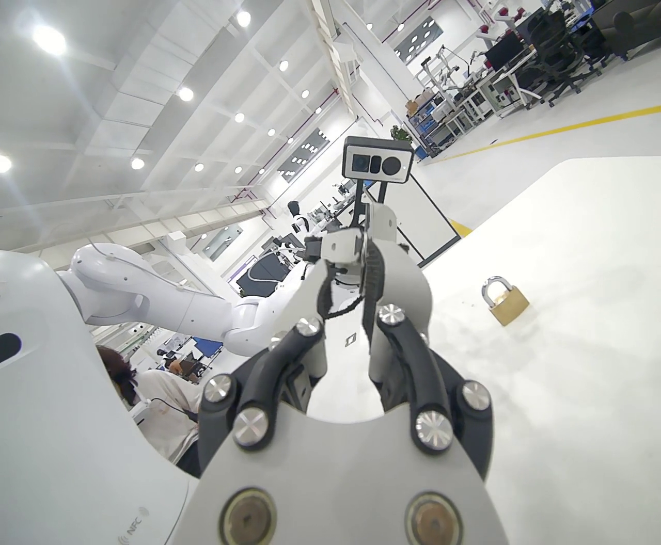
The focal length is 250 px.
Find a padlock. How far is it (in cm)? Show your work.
Location: (508, 307)
Opposite edges: (489, 309), (515, 287)
Apparent size = √((515 − 489)² + (309 − 287)²) = 34 px
Physical size ≈ 4.3 cm
Depth = focal length × physical size ÷ apparent size = 250 × 4.3 ÷ 34 = 31.6 cm
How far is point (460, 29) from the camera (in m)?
5.017
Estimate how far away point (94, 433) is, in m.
0.252
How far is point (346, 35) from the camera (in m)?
4.308
